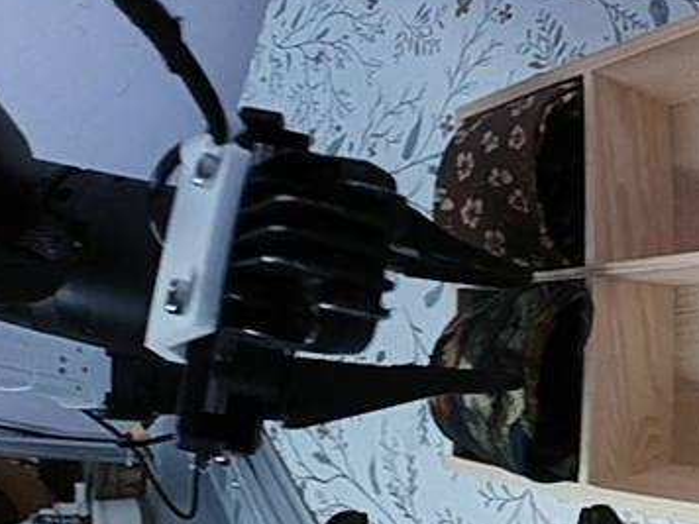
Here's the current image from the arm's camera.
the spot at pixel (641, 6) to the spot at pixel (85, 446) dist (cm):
92.4
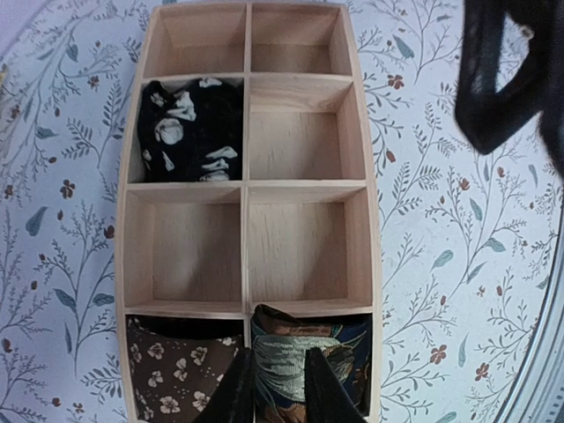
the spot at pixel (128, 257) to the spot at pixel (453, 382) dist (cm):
28.3
